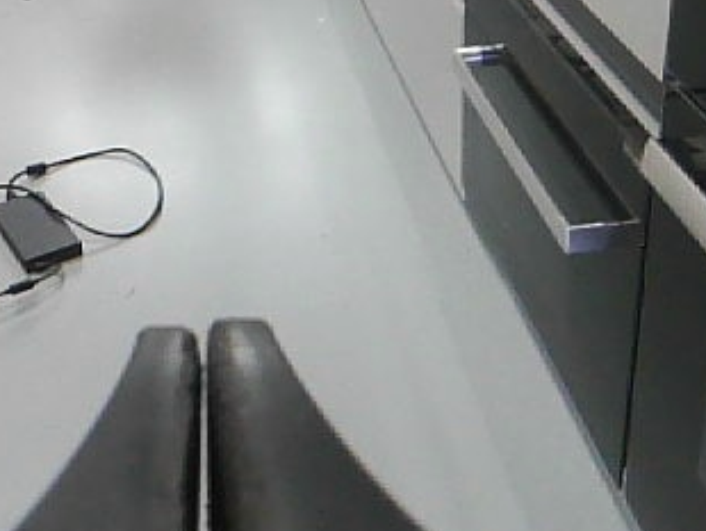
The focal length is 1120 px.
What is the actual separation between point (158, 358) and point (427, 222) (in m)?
1.75

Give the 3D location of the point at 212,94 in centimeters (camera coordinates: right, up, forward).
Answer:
(-28.1, 34.3, 225.3)

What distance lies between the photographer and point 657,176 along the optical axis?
88.0cm

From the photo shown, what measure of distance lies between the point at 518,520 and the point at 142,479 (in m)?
1.28

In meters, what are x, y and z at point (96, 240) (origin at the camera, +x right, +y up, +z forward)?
(-0.417, 0.037, 1.817)

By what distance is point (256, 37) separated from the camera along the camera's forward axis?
2492mm

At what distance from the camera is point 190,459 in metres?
0.09

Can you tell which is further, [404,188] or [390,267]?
[404,188]

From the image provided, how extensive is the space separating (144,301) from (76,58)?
958 mm

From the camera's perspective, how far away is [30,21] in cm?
261.8

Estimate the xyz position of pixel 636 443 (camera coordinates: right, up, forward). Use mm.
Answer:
(268, -167, 1172)

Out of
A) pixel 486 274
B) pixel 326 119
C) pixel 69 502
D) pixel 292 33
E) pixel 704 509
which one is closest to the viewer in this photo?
pixel 69 502

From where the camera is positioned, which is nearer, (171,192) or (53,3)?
(171,192)

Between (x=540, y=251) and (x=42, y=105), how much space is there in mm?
1227

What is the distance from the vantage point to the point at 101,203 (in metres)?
1.91

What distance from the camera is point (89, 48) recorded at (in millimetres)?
2460

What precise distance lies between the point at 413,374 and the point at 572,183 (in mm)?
457

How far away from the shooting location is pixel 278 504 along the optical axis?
84mm

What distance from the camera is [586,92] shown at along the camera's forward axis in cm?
111.0

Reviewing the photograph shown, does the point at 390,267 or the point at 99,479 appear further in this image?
the point at 390,267

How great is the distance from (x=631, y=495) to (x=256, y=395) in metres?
1.17

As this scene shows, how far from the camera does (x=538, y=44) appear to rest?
122.9 centimetres

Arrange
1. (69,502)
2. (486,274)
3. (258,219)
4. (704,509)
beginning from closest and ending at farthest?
(69,502) < (704,509) < (486,274) < (258,219)
